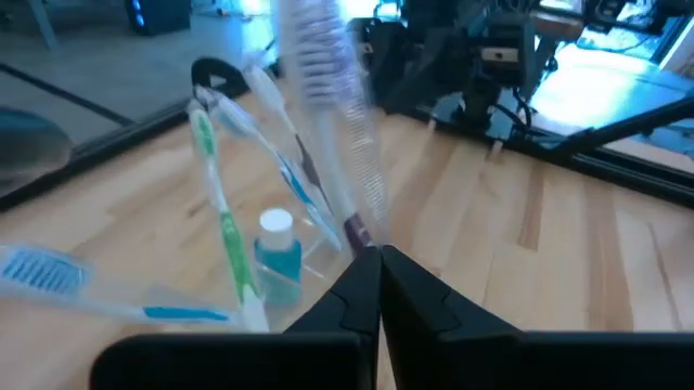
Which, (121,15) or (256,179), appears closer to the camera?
(256,179)

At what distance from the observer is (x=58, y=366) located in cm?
24.2

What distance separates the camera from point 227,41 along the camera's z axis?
3.212 meters

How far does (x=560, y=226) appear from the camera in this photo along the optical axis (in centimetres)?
41.9

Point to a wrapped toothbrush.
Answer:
[325,119]

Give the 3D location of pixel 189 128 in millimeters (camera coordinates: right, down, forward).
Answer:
(-226, -99, 493)

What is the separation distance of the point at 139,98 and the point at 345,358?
8.773 ft

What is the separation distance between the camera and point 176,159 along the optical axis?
43.6cm

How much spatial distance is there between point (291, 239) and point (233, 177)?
20.8 centimetres

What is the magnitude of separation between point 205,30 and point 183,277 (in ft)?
12.200

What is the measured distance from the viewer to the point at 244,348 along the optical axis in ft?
0.113

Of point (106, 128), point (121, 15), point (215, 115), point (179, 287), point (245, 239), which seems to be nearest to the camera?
point (215, 115)

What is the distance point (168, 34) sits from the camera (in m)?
3.187

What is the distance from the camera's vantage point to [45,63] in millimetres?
2465

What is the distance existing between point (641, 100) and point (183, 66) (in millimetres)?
3550

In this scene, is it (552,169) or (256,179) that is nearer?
(256,179)

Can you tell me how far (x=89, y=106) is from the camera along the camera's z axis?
2.098 metres

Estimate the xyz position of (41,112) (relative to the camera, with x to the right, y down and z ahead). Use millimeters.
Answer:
(-1771, -497, 1999)
